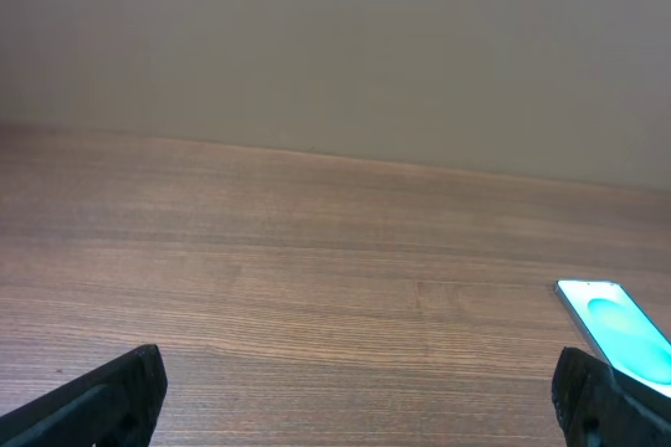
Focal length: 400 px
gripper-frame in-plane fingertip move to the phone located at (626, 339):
21.9 centimeters to the right, 16.2 centimeters down.
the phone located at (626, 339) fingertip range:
33.1 centimeters.
